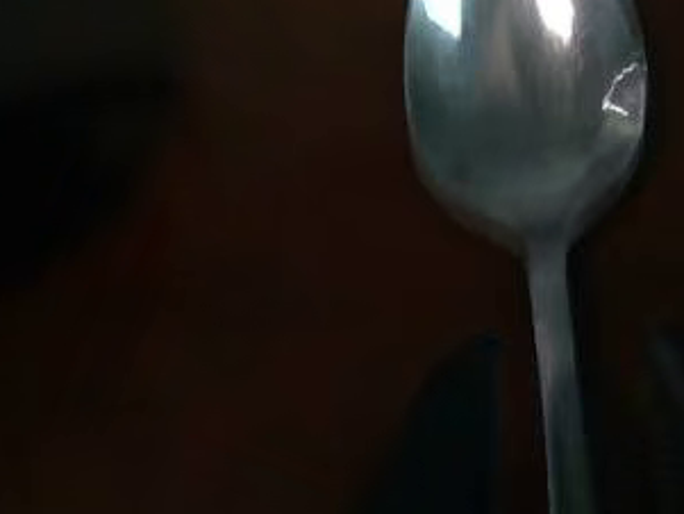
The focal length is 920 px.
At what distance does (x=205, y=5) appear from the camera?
0.554 ft

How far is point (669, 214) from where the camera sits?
5.14 inches

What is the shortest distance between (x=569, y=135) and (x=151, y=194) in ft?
0.22

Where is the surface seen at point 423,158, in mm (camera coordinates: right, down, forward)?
(12, -14, 129)

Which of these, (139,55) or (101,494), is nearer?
(101,494)

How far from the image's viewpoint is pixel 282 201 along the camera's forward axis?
145 millimetres

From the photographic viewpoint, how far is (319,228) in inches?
5.58

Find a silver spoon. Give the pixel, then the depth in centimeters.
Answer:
(530, 46), 12.5 centimeters

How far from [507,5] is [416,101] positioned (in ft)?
0.06

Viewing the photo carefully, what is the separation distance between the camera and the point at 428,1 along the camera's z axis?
0.13 meters

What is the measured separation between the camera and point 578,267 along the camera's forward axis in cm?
11.9

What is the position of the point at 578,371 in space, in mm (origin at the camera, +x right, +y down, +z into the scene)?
(29, 14, 111)

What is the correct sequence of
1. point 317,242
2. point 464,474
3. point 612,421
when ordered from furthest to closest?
1. point 317,242
2. point 612,421
3. point 464,474

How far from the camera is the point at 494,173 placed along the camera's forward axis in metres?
0.12

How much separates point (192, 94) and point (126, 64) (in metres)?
0.01

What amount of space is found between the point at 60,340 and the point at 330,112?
5.3 centimetres

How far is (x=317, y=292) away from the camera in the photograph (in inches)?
5.39

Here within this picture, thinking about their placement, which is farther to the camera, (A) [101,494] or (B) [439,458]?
(A) [101,494]
